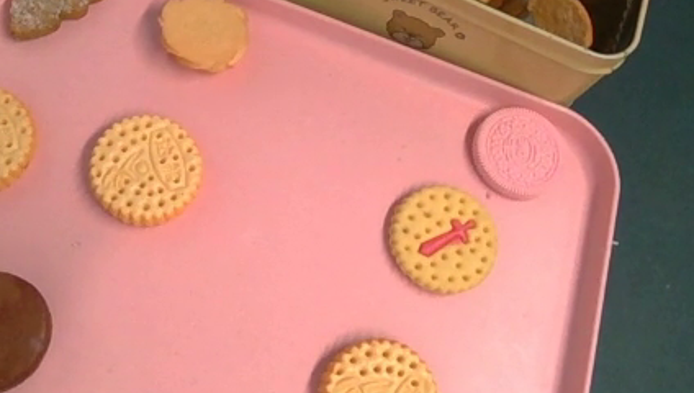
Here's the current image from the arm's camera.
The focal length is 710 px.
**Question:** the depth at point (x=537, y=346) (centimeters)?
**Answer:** Roughly 31.6 centimeters.

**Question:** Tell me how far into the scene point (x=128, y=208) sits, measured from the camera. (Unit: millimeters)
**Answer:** 283 millimeters.

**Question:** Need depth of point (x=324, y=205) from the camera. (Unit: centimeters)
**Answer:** Around 31.3 centimeters.

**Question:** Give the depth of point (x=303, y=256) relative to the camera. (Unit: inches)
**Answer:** Roughly 12.0 inches.

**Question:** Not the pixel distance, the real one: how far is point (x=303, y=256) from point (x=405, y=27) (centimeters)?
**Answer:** That's roughly 11.6 centimeters.

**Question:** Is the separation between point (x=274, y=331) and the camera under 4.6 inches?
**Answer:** No

